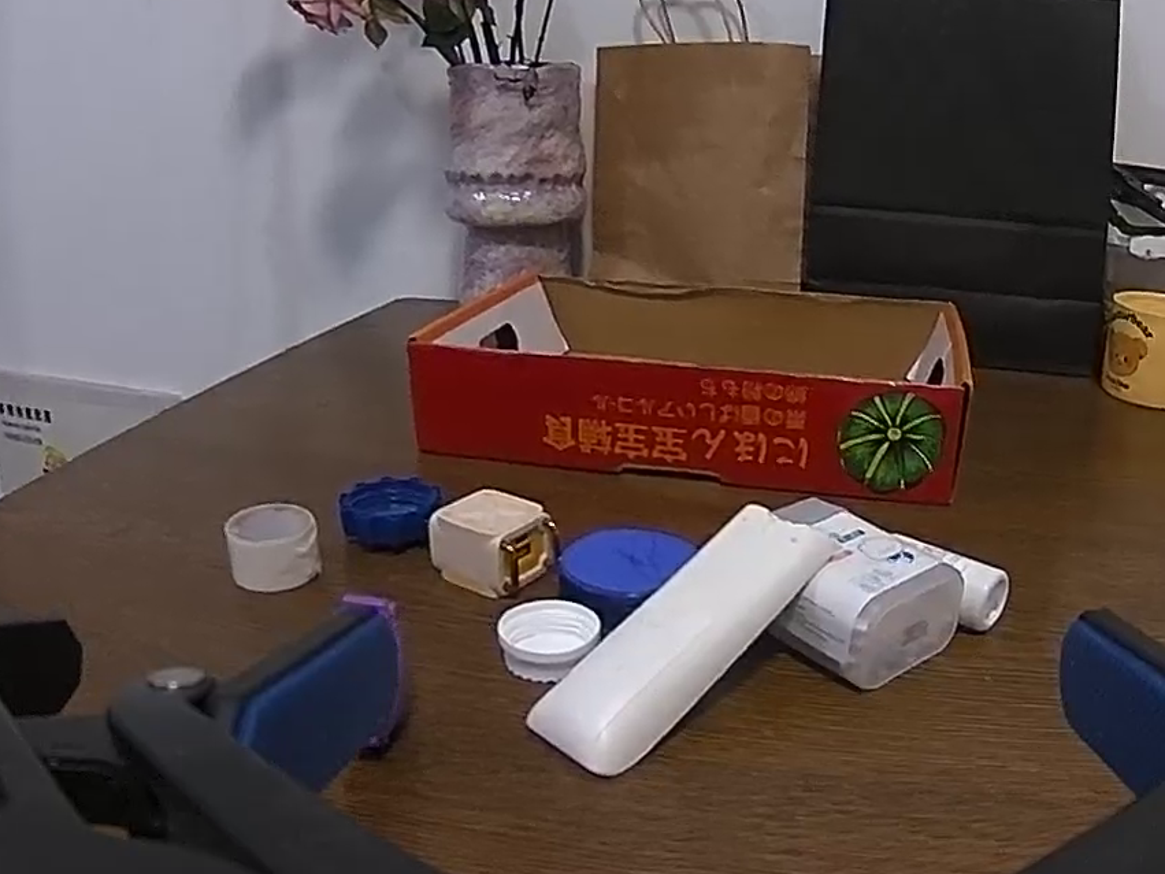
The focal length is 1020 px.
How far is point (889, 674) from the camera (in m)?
0.393
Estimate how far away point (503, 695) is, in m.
0.375
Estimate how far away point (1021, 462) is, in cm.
64.5
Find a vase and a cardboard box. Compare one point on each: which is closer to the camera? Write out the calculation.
Vase: at (512, 119), depth ≈ 87.7 cm
Cardboard box: at (801, 392), depth ≈ 56.2 cm
Comparison: 56.2 < 87.7
Closer: cardboard box
